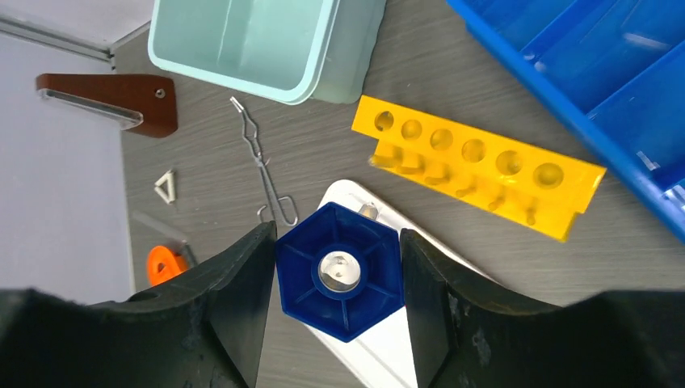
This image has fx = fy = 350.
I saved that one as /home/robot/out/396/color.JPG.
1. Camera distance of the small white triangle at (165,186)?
approximately 69.9 cm
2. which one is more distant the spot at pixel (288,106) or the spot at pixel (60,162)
the spot at pixel (60,162)
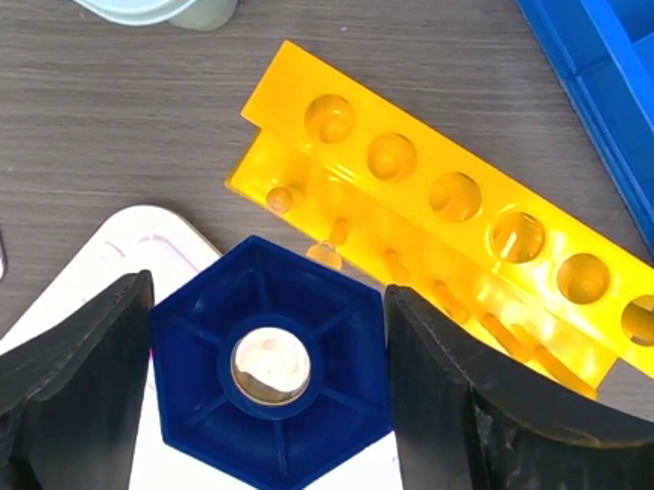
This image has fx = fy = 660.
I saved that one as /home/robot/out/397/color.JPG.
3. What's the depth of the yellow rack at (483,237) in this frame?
approximately 28.5 cm
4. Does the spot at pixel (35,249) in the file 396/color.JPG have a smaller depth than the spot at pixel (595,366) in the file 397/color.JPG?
no
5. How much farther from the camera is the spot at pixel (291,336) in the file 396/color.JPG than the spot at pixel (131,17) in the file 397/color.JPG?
31.4 cm
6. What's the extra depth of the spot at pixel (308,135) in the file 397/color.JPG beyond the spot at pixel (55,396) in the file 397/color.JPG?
approximately 20.5 cm
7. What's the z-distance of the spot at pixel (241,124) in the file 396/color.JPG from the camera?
approximately 59.1 cm
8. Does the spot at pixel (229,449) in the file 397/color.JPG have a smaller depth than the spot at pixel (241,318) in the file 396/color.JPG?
no
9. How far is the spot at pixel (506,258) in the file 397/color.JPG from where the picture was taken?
approximately 29.1 cm
